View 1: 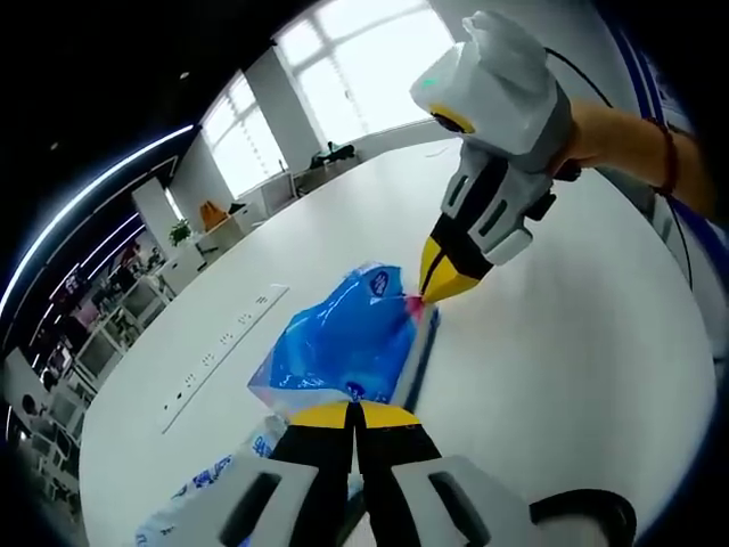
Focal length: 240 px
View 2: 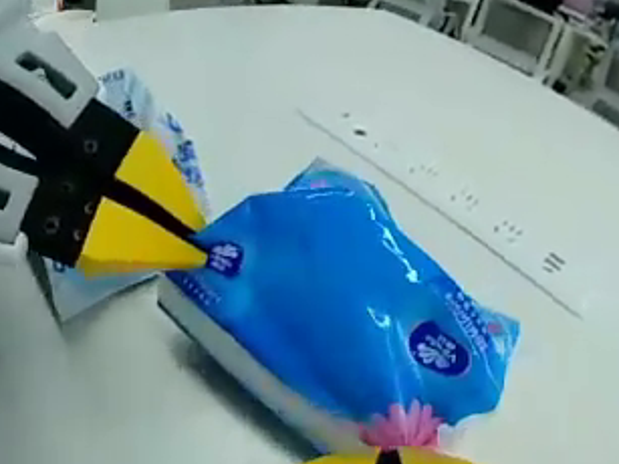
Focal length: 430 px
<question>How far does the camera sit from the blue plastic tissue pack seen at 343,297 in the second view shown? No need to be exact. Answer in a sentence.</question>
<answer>From the lens, the blue plastic tissue pack seen at 343,297 in the second view shown is about 14 centimetres away.</answer>
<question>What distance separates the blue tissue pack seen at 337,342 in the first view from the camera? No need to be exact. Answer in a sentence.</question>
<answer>The blue tissue pack seen at 337,342 in the first view has a depth from the camera of 14 centimetres.</answer>
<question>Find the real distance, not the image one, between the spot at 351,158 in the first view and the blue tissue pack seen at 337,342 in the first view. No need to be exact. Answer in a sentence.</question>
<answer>Measured point to point, the spot at 351,158 in the first view and the blue tissue pack seen at 337,342 in the first view are 248 centimetres apart.</answer>
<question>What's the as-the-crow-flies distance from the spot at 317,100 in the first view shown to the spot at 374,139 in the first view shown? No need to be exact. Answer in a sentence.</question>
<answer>As the crow flies, the spot at 317,100 in the first view shown to the spot at 374,139 in the first view shown is 89 centimetres.</answer>
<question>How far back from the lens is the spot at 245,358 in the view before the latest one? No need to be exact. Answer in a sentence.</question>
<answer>Seen from the camera, the spot at 245,358 in the view before the latest one lies at a depth of 26 centimetres.</answer>
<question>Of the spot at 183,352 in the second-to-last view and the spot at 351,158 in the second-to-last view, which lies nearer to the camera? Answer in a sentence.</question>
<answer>When the spot at 183,352 in the second-to-last view and the spot at 351,158 in the second-to-last view are compared by distance to the camera, the closer is the spot at 183,352 in the second-to-last view.</answer>
